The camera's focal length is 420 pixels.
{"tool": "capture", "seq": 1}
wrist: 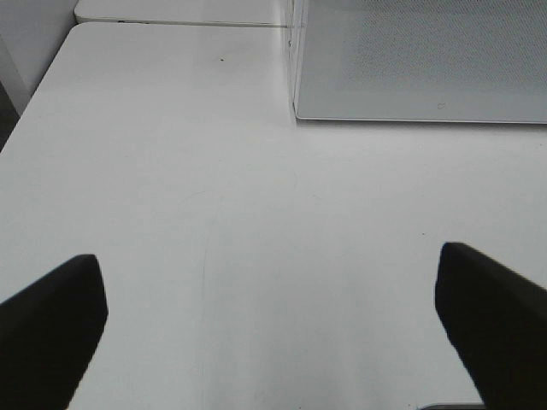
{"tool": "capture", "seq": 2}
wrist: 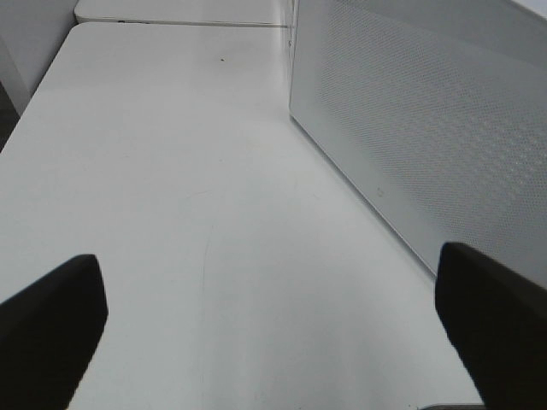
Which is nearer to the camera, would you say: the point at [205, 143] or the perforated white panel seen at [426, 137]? the perforated white panel seen at [426, 137]
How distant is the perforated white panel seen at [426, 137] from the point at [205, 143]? 26.6 centimetres
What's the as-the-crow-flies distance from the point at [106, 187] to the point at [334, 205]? 24.9 centimetres
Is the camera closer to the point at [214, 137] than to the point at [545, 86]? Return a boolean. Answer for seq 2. false
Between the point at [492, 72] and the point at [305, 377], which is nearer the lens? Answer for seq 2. the point at [492, 72]
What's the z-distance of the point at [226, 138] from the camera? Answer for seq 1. 52.0 centimetres
